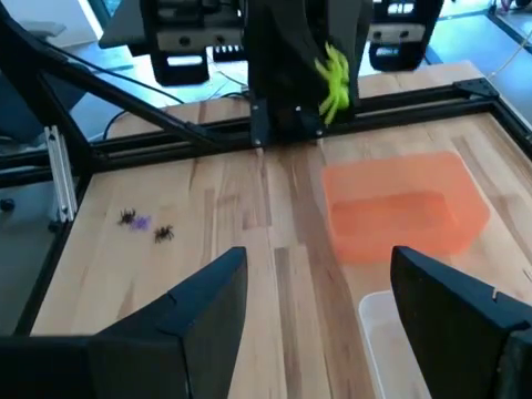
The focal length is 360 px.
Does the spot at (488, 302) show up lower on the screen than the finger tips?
yes
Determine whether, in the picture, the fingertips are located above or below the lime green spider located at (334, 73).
below
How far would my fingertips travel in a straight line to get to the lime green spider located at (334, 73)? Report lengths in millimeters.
107
